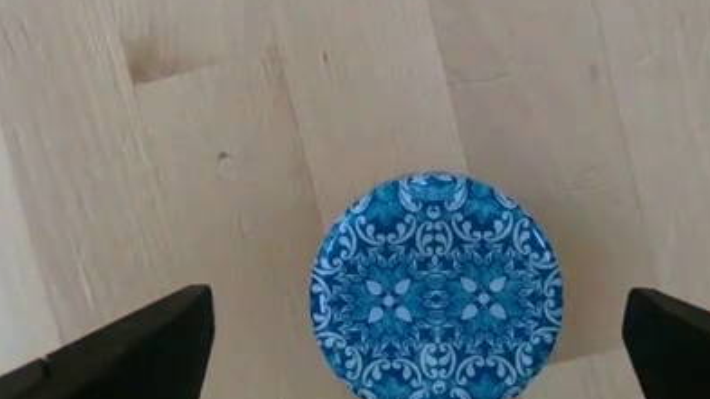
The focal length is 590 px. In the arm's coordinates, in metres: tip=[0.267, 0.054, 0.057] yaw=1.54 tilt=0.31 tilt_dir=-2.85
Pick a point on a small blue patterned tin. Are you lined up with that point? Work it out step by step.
Small blue patterned tin: at (436, 296)
Where the gripper would land: (429, 286)
Offset right in the image ≈ 0.001 m
Offset up in the image ≈ -0.002 m
Image right, in the arm's axes = (cos(yaw), sin(yaw)) = (cos(1.54), sin(1.54)) = (0.031, 1.000)
Image up, in the arm's axes = (-sin(yaw), cos(yaw)) = (-1.000, 0.031)
Move = offset right * image right + offset up * image up = 0.001 * (0.031, 1.000) + (-0.002) * (-1.000, 0.031) = (0.002, 0.001) m
Goal = tip + move = (0.267, 0.054) + (0.002, 0.001) = (0.269, 0.055) m
Distance to move = sqrt(0.002^2 + 0.001^2) = 0.002 m
Lined up (within 0.02 m)? 0.002 < 0.02, so yes
